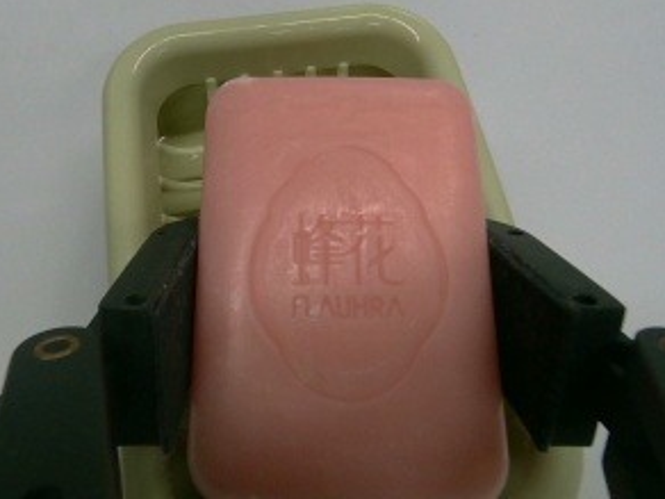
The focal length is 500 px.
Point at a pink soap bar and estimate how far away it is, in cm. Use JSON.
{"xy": [347, 408], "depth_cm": 7.5}
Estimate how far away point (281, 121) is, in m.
0.087
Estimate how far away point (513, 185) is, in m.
0.143
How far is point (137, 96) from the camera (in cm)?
11.6
